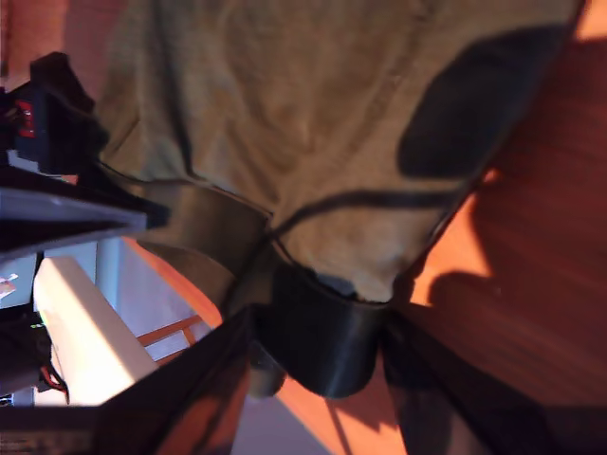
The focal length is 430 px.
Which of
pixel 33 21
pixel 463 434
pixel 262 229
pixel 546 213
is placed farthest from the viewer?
pixel 33 21

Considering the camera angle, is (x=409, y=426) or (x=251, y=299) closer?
(x=409, y=426)

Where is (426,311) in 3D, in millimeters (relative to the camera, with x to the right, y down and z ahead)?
(34, 25, 127)

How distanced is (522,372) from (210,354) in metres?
0.077

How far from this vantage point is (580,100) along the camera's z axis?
94 mm

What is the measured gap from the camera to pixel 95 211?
0.189m

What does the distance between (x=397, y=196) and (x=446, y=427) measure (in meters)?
0.053

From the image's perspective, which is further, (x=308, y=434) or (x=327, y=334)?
(x=308, y=434)

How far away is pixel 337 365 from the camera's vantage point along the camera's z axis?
0.120 m

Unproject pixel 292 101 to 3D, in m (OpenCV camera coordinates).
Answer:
(-0.006, -0.043, 0.147)

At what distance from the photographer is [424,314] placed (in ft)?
0.418

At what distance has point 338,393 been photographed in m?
0.122

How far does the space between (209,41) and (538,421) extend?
0.161 metres

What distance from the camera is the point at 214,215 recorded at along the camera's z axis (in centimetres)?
18.5

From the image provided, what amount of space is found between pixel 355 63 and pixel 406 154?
3.7 centimetres

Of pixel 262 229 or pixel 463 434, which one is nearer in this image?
pixel 463 434

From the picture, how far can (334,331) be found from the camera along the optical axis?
0.119m

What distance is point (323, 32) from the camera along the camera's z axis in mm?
134

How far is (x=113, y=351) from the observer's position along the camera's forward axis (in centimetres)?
31.6

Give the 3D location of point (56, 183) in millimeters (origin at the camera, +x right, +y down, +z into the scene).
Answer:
(-107, -19, 183)

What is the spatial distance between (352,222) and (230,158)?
73mm

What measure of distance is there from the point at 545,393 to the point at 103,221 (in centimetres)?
17.8

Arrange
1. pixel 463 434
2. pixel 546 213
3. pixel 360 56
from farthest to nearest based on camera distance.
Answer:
pixel 360 56
pixel 546 213
pixel 463 434
